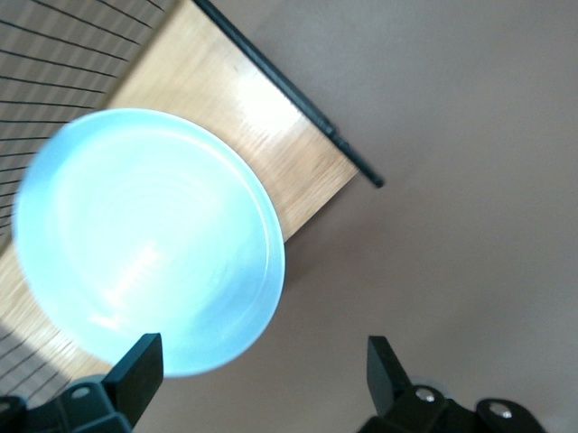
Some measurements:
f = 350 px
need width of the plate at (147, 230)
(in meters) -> Side to side, the width of the plate at (147, 230) is about 0.199 m.
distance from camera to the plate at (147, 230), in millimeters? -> The distance between the lens and the plate at (147, 230) is 256 mm.
